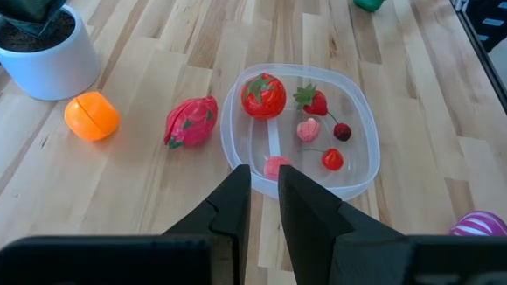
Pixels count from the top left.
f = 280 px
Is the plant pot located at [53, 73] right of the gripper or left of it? left
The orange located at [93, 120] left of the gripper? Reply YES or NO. YES
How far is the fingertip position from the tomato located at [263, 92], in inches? about 9 in
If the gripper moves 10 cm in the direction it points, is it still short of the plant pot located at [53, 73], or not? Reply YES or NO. YES
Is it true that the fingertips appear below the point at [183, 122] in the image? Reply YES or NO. YES
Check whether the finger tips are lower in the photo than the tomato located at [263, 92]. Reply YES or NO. YES
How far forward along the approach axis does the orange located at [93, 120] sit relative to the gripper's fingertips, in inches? about 7 in
